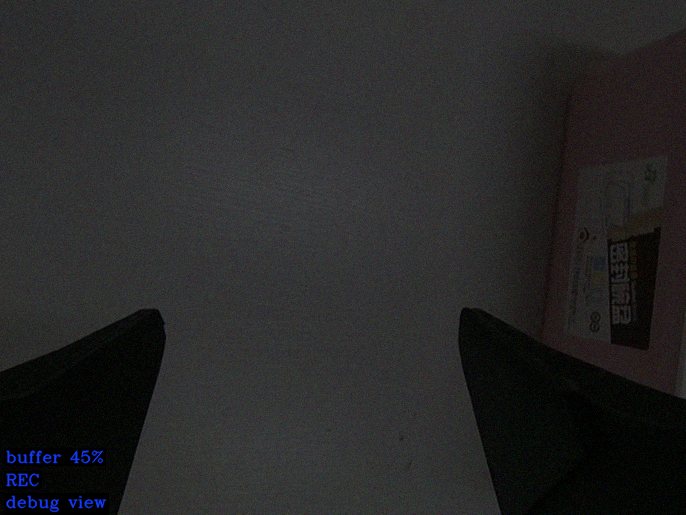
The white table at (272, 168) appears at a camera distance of 14.1 in.
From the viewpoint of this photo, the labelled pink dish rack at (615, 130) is 16.9 in away.
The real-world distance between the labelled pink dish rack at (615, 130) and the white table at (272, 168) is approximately 11.5 in.
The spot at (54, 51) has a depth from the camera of 11.5 in.
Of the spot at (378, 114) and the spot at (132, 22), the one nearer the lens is the spot at (132, 22).
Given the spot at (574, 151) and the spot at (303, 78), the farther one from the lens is the spot at (574, 151).
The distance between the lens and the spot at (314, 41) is 14.4 in.
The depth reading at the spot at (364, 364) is 15.6 in.
